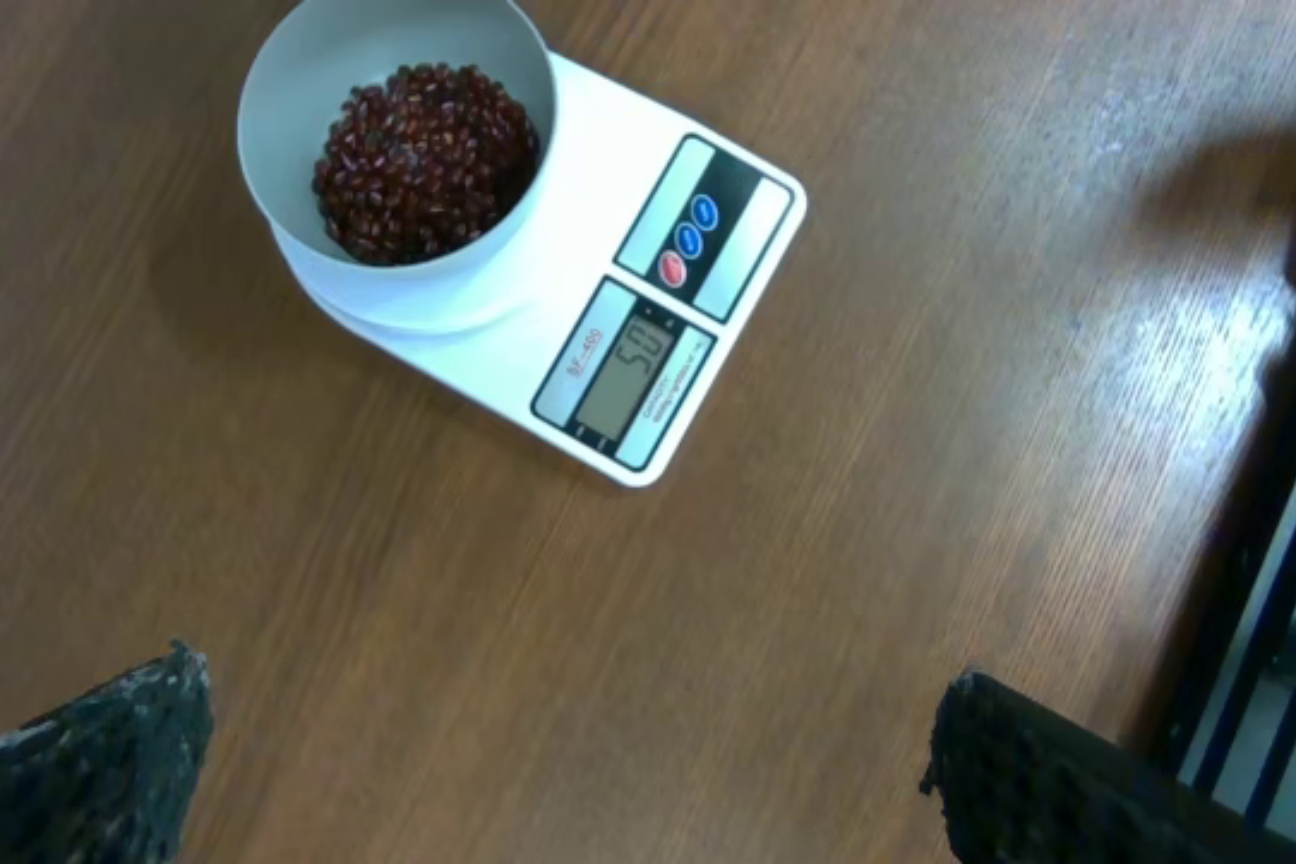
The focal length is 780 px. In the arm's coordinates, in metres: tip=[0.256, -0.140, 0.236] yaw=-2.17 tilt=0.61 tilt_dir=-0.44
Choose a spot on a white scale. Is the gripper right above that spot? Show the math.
White scale: at (649, 243)
Going straight down, the gripper lands at: (642, 595)
Gap right in the picture ~ 0.003 m
Gap up in the picture ~ 0.150 m
Picture right, in the arm's axes = (cos(yaw), sin(yaw)) = (cos(-2.17), sin(-2.17)) = (-0.564, -0.826)
Picture up, in the arm's axes = (-sin(yaw), cos(yaw)) = (0.826, -0.564)
Move = gap right * picture right + gap up * picture up = 0.003 * (-0.564, -0.826) + 0.150 * (0.826, -0.564) = (0.122, -0.087) m
Target = tip + move = (0.256, -0.140) + (0.122, -0.087) = (0.378, -0.227) m
Length of the move = sqrt(0.122**2 + (-0.087)**2) = 0.150 m
Lined up (within 0.02 m)? 0.150 >= 0.02, so no
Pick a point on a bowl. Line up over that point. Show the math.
Bowl: at (339, 44)
Going straight down, the gripper lands at: (642, 595)
Gap right in the picture ~ -0.119 m
Gap up in the picture ~ 0.218 m
Picture right, in the arm's axes = (cos(yaw), sin(yaw)) = (cos(-2.17), sin(-2.17)) = (-0.564, -0.826)
Picture up, in the arm's axes = (-sin(yaw), cos(yaw)) = (0.826, -0.564)
Move = gap right * picture right + gap up * picture up = -0.119 * (-0.564, -0.826) + 0.218 * (0.826, -0.564) = (0.247, -0.025) m
Target = tip + move = (0.256, -0.140) + (0.247, -0.025) = (0.503, -0.165) m
Length of the move = sqrt(0.247**2 + (-0.025)**2) = 0.248 m
Already lined up (within 0.02 m)? 0.248 >= 0.02, so no
